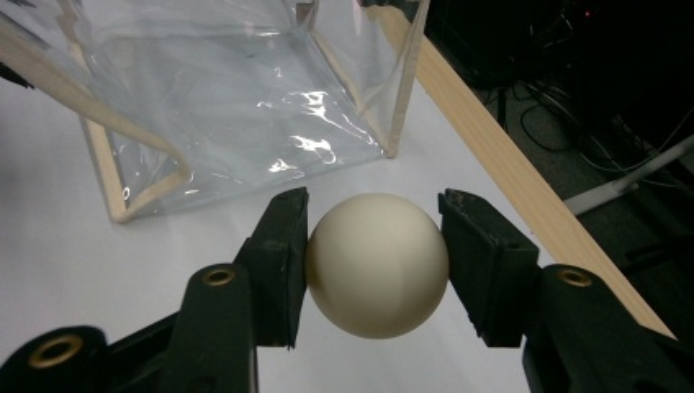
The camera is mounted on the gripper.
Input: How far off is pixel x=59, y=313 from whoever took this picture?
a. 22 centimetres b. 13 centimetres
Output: a
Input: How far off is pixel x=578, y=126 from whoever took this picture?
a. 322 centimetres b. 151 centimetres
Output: b
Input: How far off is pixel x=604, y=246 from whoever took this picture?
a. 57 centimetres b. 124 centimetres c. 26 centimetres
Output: b
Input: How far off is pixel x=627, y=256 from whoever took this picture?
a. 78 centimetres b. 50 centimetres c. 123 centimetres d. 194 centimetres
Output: c
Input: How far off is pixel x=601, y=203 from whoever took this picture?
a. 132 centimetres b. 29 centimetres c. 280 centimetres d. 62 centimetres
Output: a
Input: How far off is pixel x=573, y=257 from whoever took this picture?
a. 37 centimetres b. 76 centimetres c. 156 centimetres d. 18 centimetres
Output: a
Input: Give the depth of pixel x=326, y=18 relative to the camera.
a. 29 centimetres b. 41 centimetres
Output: b
